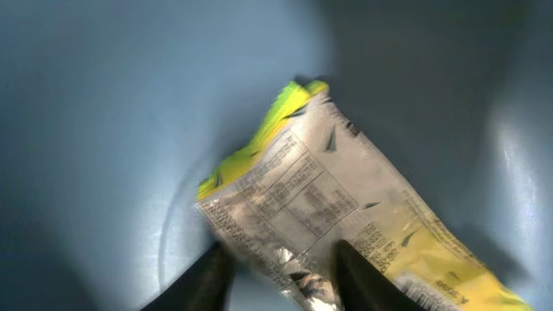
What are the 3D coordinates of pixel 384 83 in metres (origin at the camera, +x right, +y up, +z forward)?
(0.035, 0.024, 0.093)

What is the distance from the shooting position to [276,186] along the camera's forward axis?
86mm

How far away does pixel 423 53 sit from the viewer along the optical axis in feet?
0.304

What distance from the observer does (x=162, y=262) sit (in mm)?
93

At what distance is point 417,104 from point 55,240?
0.123 m

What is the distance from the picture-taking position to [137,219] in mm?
89

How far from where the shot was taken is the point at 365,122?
93 millimetres

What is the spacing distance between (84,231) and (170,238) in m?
0.025

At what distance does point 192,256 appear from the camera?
0.093m

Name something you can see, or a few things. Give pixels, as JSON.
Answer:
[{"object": "blue plate", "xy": [87, 104]}, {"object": "wrapper", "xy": [320, 199]}]

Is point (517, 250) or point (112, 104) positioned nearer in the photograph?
point (112, 104)

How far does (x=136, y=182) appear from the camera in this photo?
0.287ft

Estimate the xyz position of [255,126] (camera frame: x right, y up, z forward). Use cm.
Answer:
(-0.7, 0.9, 9.0)

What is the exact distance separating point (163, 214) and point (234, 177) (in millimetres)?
28

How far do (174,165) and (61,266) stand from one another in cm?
4.6

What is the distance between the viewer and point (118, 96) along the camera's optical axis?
0.082 meters
